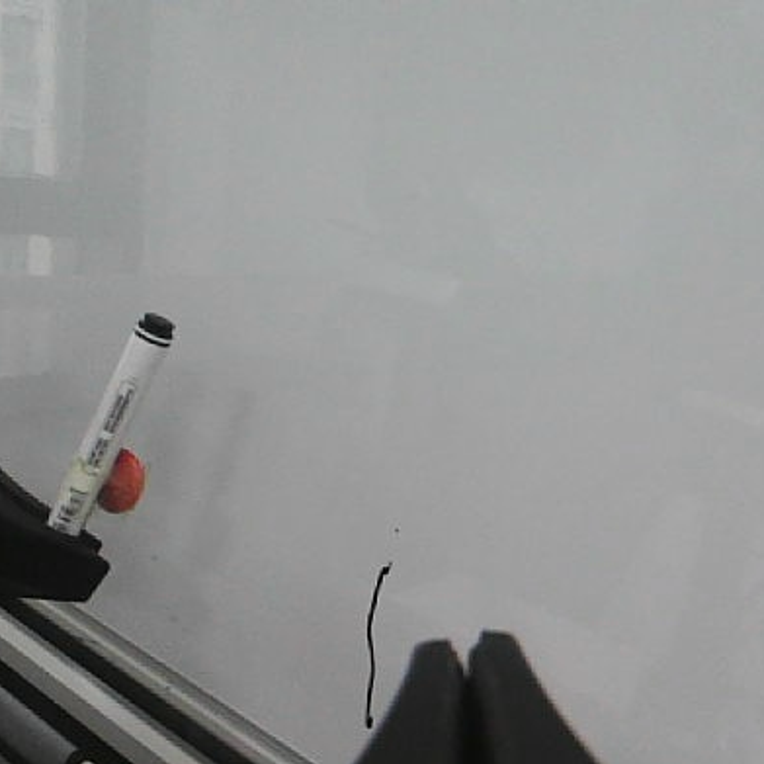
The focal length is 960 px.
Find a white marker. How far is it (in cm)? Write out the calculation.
Location: (153, 337)
Opposite edges: (61, 530), (161, 317)
Apparent size = sqrt((161 - 61)^2 + (530 - 317)^2) = 235 px
True size: about 10.1 cm
Distance = focal length * true size / apparent size = 960 * 10.1 / 235 = 41.3 cm
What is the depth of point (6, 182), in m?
0.58
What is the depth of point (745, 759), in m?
0.34
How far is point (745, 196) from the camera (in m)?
0.30
